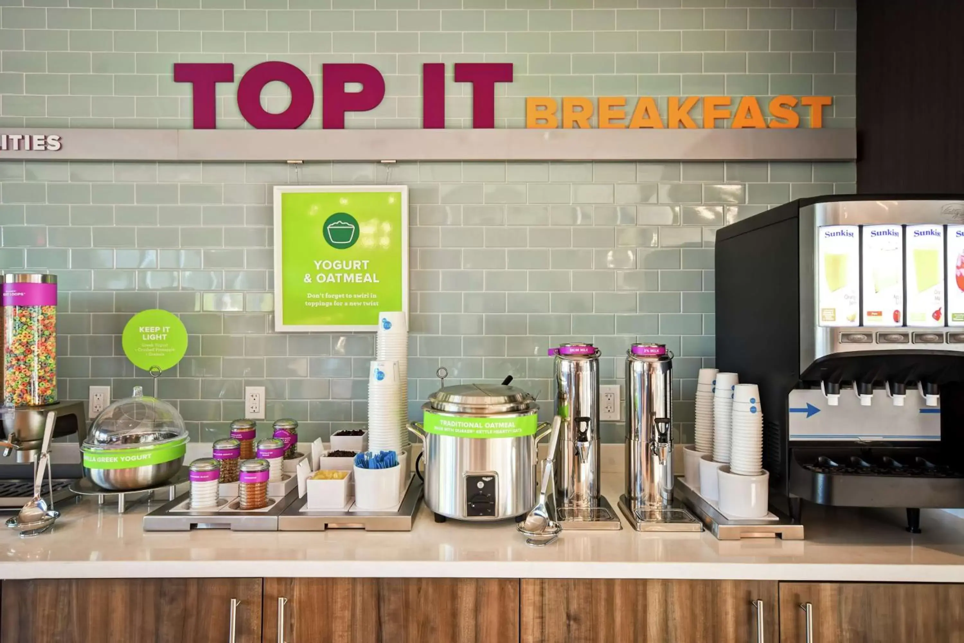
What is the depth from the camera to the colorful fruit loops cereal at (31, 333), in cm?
176.7
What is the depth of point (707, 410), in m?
1.731
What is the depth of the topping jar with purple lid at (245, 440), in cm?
179.9
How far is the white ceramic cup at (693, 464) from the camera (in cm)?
174.8
